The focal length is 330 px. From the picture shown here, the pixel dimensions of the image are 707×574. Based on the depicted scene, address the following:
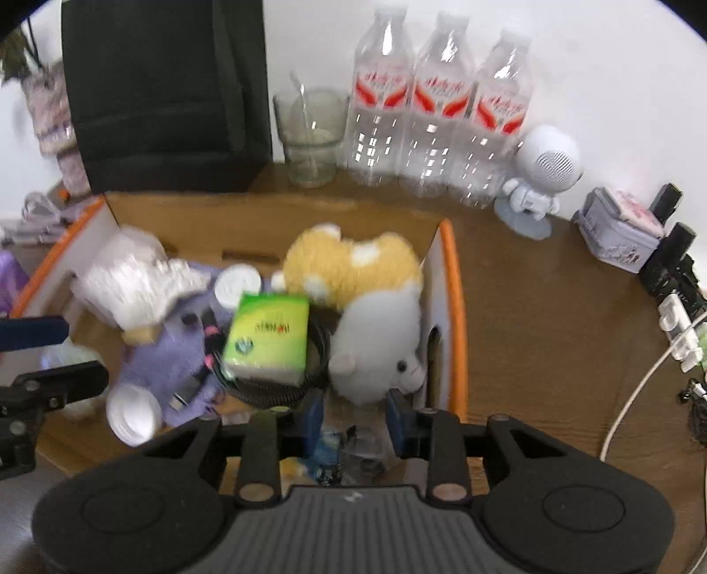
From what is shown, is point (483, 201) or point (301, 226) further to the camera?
point (483, 201)

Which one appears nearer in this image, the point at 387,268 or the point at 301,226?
the point at 387,268

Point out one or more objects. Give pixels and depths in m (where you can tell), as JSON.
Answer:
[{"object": "clear crumpled packet", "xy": [363, 446]}, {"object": "box", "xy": [455, 318], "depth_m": 0.180}, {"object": "cap", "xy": [133, 415], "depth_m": 0.175}]

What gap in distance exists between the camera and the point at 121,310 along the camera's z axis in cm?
19.6

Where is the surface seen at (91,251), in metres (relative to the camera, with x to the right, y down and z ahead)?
(-0.255, -0.066, 0.238)

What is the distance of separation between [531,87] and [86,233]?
471mm

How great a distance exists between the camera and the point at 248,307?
0.213 metres

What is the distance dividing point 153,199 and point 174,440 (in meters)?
0.259

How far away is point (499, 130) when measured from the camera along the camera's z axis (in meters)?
0.279

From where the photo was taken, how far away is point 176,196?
245 mm

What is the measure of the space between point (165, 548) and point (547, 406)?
0.880 ft

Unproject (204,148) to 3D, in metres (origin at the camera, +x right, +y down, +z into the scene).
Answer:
(-0.162, -0.183, 0.293)

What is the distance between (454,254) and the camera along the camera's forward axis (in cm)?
20.9

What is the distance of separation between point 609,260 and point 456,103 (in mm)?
285

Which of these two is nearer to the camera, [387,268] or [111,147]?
[387,268]

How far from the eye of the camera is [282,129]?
1.081 feet

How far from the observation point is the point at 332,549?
42 mm

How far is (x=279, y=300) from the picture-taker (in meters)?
0.222
